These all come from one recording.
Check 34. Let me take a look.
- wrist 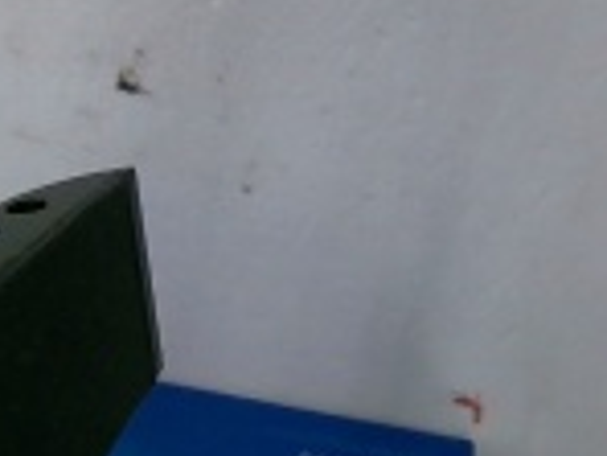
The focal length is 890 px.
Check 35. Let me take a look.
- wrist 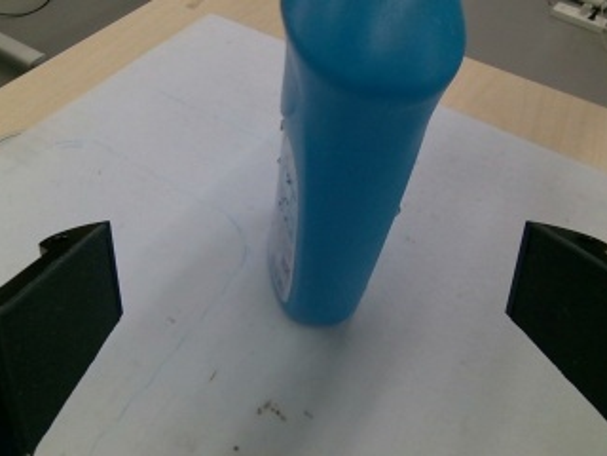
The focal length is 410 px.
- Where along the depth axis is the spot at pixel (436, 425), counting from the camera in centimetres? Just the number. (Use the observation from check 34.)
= 27.3
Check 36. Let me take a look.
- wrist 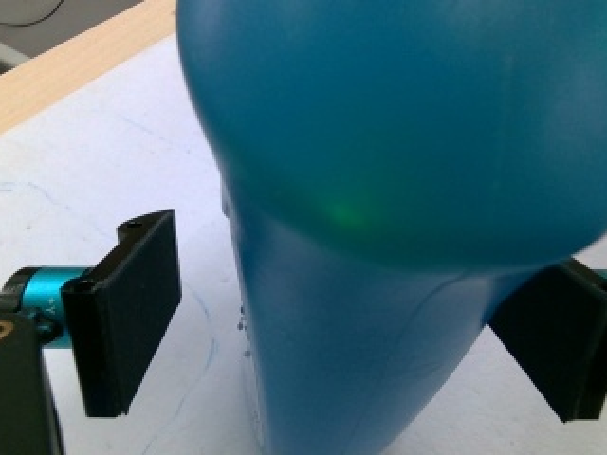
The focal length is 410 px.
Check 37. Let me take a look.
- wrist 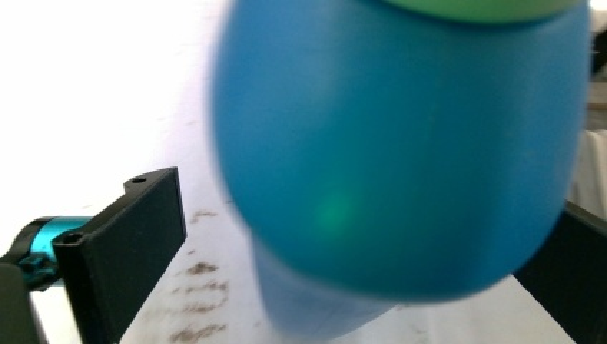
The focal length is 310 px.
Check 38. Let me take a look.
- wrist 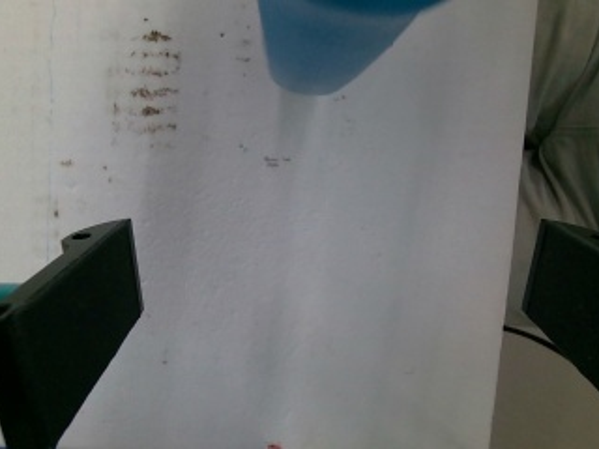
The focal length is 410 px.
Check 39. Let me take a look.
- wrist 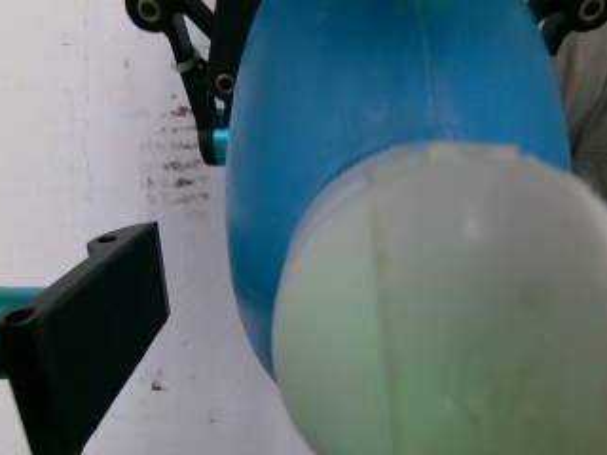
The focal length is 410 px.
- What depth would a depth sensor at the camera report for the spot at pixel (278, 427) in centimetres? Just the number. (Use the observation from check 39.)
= 27.6
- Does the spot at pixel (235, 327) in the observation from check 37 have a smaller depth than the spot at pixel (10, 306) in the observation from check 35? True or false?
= false
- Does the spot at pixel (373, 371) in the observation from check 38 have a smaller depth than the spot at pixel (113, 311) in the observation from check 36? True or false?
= false
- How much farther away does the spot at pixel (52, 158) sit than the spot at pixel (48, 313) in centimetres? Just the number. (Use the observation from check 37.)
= 4.4
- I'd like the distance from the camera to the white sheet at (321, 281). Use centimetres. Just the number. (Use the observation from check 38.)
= 26.2
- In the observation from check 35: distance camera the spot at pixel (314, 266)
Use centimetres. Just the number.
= 18.1
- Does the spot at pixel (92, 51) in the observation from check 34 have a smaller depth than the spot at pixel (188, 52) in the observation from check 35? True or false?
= true
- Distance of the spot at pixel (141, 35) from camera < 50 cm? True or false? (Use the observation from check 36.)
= true
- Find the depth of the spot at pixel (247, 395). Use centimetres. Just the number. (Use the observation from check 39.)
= 27.6
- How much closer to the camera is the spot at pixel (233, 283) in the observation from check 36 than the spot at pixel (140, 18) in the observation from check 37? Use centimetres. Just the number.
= 7.9
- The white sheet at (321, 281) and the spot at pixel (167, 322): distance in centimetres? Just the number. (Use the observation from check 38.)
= 10.1
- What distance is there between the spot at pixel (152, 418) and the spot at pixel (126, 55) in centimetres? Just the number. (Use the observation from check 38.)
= 23.0
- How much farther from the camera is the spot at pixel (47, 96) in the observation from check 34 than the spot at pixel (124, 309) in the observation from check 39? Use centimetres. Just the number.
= 18.1
